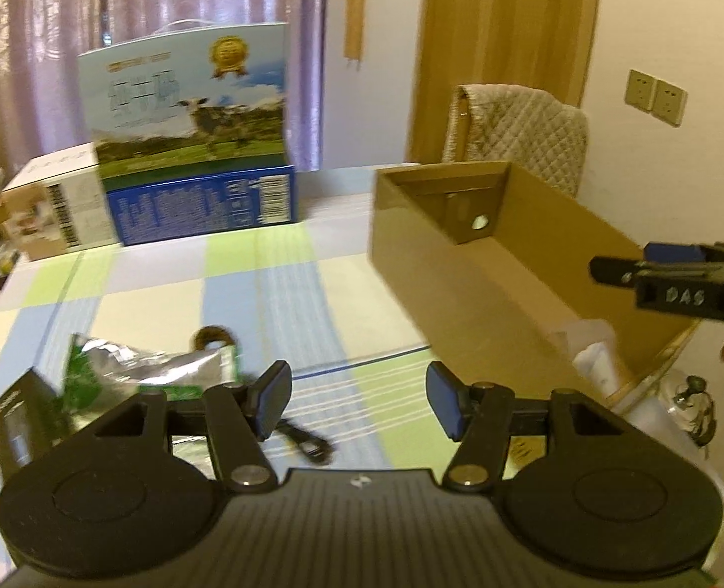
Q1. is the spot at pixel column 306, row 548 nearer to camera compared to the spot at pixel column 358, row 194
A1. yes

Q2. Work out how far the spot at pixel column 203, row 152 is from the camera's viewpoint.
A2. Maybe 0.434m.

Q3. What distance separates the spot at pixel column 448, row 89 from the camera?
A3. Roughly 0.664m.

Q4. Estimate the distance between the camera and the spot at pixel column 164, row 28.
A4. About 0.962m.

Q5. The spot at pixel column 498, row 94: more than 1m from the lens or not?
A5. no

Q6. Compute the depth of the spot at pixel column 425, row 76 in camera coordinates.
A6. I'd say 0.635m.

